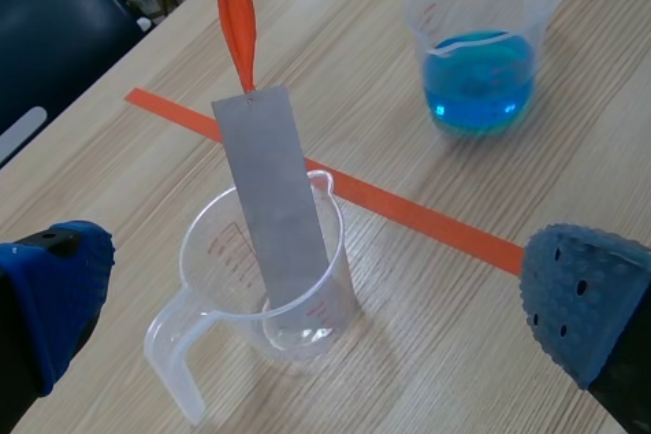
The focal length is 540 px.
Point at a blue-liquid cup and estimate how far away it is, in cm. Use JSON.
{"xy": [477, 14], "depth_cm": 39.5}
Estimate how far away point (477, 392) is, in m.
0.295
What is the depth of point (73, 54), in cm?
69.7
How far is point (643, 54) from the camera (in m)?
0.389
